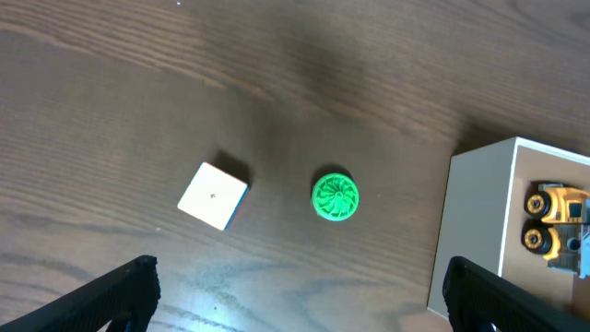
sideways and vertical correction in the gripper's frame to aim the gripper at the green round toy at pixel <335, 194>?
right 0.042 m, then down 0.099 m

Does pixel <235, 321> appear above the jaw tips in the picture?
no

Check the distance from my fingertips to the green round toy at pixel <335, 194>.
0.235 m

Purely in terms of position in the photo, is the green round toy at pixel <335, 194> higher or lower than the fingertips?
higher

